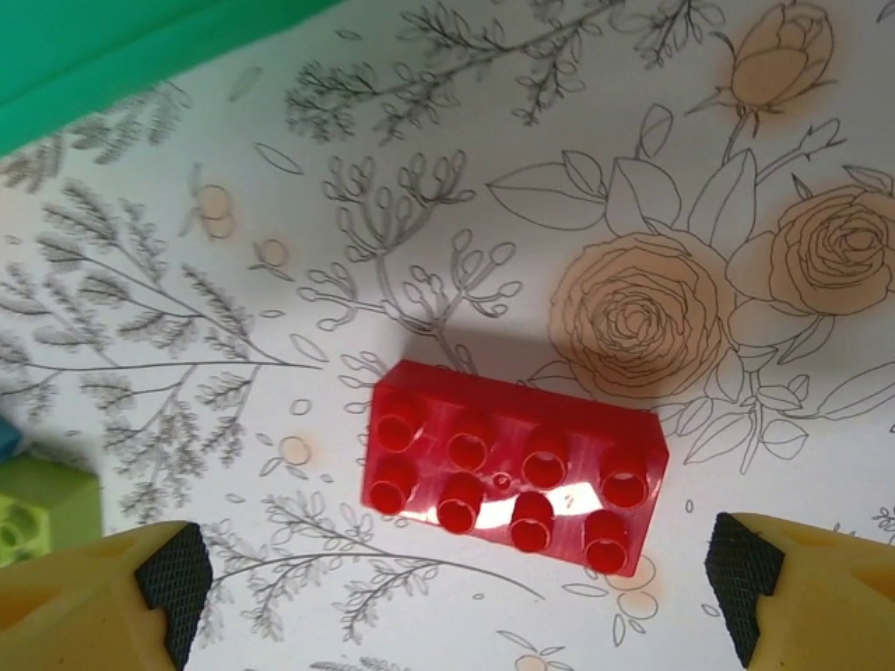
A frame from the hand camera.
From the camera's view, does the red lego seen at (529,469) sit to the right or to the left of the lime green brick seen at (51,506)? right
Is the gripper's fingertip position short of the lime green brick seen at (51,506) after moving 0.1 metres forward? no
